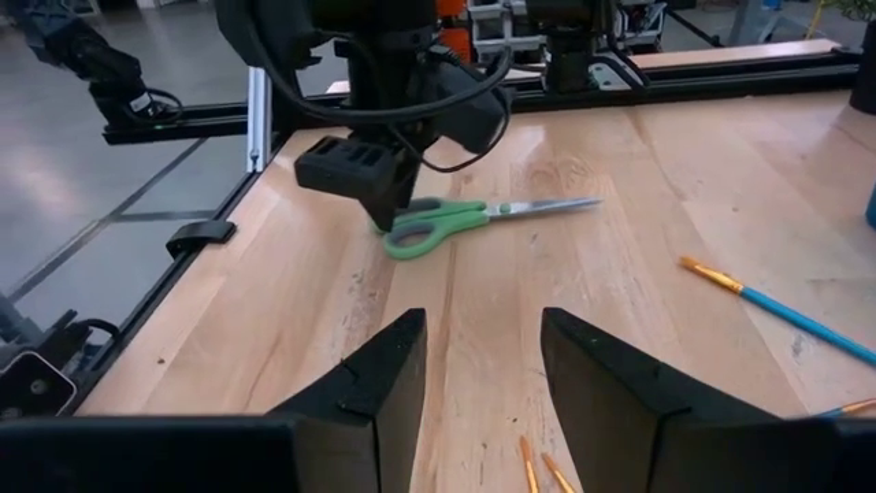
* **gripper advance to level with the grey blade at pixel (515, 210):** 274 millimeters
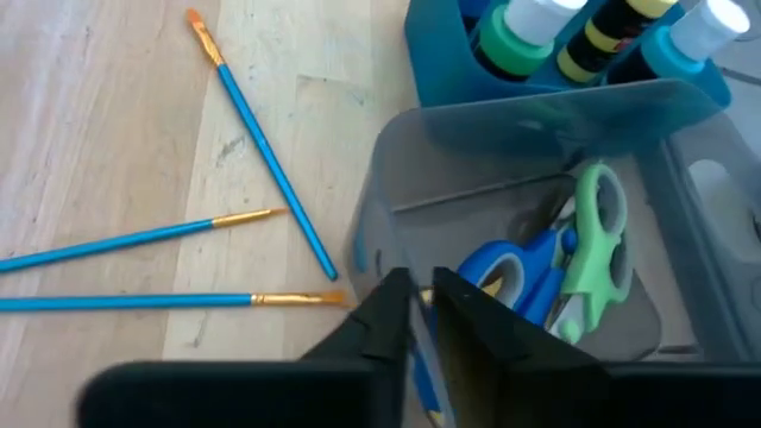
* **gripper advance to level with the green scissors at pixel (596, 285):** 66 millimeters
